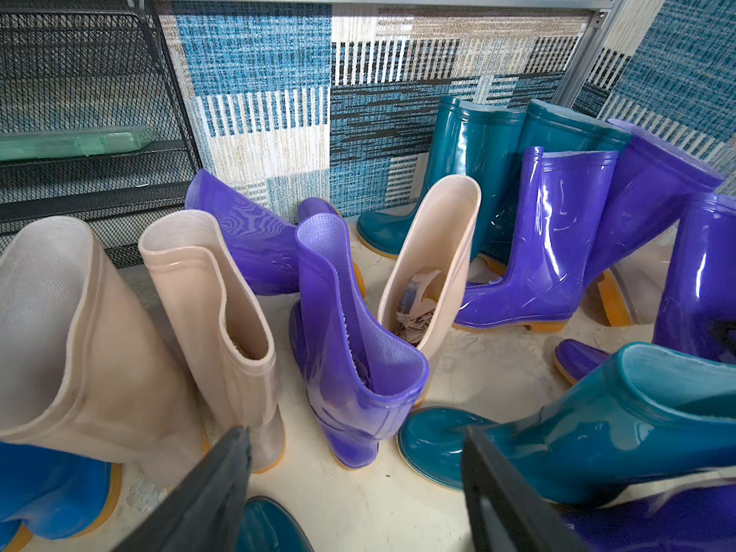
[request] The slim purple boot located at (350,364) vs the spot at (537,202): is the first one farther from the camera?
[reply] No
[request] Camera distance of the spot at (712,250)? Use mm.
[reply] Approx. 376 millimetres
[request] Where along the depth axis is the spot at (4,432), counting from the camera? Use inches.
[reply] Approx. 5.7 inches
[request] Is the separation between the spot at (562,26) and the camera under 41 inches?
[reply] Yes
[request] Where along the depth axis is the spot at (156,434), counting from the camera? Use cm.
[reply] Approx. 25.6 centimetres
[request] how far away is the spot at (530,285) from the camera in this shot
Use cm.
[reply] Approx. 49.5 centimetres
